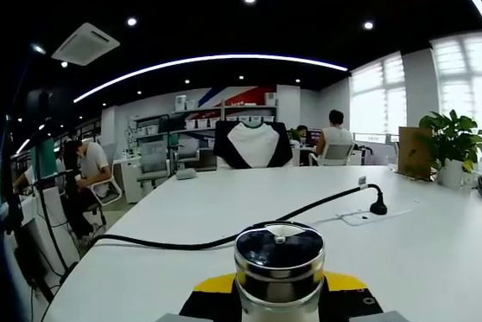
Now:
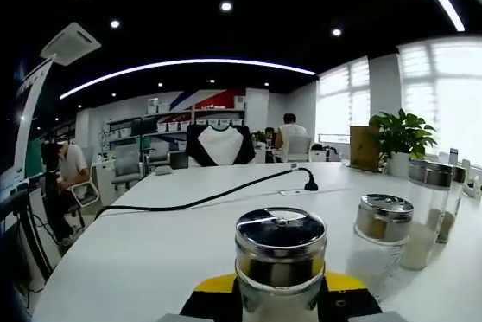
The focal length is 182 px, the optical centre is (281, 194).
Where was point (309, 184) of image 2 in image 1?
[376, 205]
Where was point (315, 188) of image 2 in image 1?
[384, 210]
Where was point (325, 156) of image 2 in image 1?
[360, 156]
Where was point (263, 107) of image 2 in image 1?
[295, 104]
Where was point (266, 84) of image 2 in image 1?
[297, 80]
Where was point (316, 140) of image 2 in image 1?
[351, 139]
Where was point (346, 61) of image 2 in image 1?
[379, 56]
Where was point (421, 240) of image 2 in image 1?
out of view
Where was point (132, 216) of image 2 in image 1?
[131, 255]
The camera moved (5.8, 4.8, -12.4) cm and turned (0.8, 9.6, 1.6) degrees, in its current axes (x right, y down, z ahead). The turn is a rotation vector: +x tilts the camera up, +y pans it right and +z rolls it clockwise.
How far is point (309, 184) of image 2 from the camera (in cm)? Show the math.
In image 1: (376, 205)
Lens distortion: too large to triangulate
Estimated depth ≈ 46.8 cm
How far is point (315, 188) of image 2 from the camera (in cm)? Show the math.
In image 1: (384, 210)
Lens distortion: too large to triangulate
Estimated depth ≈ 46.5 cm
